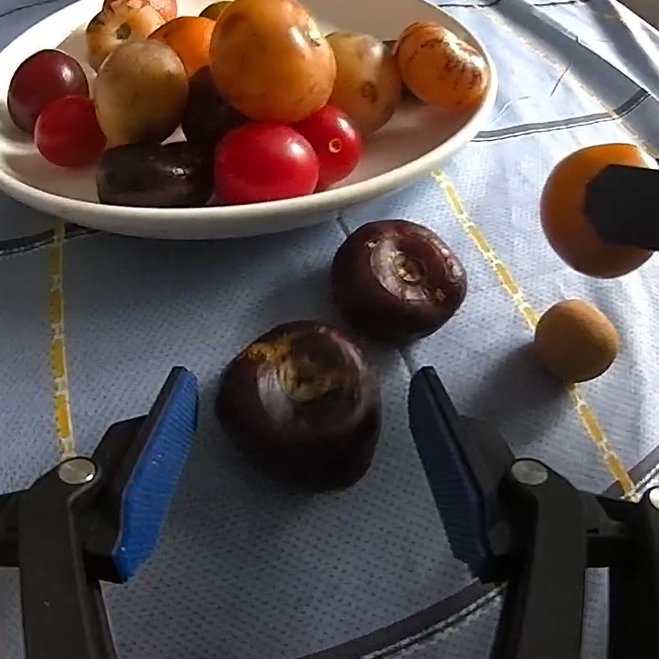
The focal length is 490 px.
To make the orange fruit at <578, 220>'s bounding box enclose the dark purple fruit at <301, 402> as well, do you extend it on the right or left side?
left

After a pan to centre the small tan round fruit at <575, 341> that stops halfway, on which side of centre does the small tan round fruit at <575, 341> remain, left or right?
right

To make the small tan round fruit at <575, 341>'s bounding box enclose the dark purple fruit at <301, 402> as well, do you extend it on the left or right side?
left

